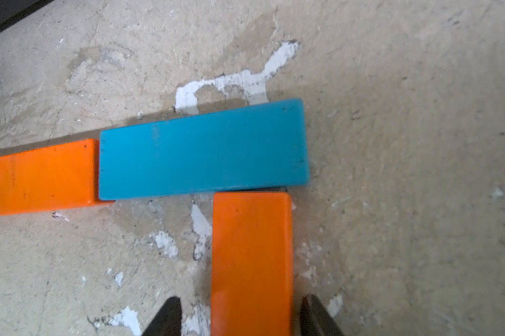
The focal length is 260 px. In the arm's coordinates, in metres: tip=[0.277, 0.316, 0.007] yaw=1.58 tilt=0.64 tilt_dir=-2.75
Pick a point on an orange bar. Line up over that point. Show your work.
Orange bar: at (253, 216)
Going straight down, the gripper lands at: (240, 312)
Error right in the picture ≈ 0.005 m
Error up in the picture ≈ 0.033 m
Picture right, in the arm's axes = (cos(yaw), sin(yaw)) = (cos(1.58), sin(1.58)) = (-0.009, 1.000)
Picture up, in the arm's axes = (-sin(yaw), cos(yaw)) = (-1.000, -0.009)
Move = error right × picture right + error up × picture up = 0.005 × (-0.009, 1.000) + 0.033 × (-1.000, -0.009) = (-0.033, 0.005) m
New position = tip + move = (0.277, 0.316) + (-0.033, 0.005) = (0.244, 0.321) m
Length of the move = √((-0.033)² + 0.005²) = 0.033 m
Lined up already (within 0.02 m)? 0.033 ≥ 0.02, so no
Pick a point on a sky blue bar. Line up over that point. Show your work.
Sky blue bar: at (235, 150)
Going straight down, the gripper lands at: (240, 312)
Error right in the picture ≈ -0.001 m
Error up in the picture ≈ 0.056 m
Picture right, in the arm's axes = (cos(yaw), sin(yaw)) = (cos(1.58), sin(1.58)) = (-0.009, 1.000)
Picture up, in the arm's axes = (-sin(yaw), cos(yaw)) = (-1.000, -0.009)
Move = error right × picture right + error up × picture up = -0.001 × (-0.009, 1.000) + 0.056 × (-1.000, -0.009) = (-0.056, -0.002) m
New position = tip + move = (0.277, 0.316) + (-0.056, -0.002) = (0.221, 0.314) m
Length of the move = √((-0.056)² + (-0.002)²) = 0.056 m
Lined up already (within 0.02 m)? 0.056 ≥ 0.02, so no
